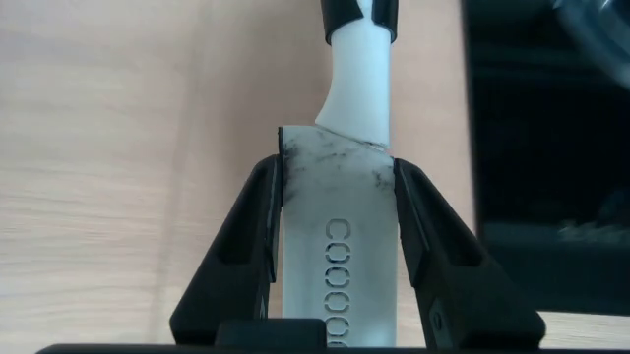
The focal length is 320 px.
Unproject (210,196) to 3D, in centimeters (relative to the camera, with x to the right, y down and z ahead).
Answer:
(-7.4, 1.4, 23.0)

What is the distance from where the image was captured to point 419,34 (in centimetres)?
28.0

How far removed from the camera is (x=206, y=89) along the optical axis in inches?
10.00

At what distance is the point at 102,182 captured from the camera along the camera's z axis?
229 mm

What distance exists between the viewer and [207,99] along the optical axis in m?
0.251

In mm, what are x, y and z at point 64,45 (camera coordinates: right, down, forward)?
(-201, -105, 258)

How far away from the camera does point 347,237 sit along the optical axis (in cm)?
13.0

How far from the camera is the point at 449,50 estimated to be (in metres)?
0.274

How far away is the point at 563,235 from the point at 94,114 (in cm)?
36.5

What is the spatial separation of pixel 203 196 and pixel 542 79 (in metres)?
0.288

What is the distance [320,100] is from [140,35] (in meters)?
0.159

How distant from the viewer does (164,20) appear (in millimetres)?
270

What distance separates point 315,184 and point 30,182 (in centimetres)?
22.2

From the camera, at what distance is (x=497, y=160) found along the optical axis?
0.250 m

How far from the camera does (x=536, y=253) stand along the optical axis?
23.4 cm

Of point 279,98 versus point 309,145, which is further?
point 279,98

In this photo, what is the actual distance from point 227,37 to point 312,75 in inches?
3.09

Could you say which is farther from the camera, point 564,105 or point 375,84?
point 564,105

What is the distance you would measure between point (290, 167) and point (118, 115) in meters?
0.181

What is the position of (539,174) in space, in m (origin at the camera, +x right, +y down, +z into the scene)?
(0.175, -0.001, 0.248)
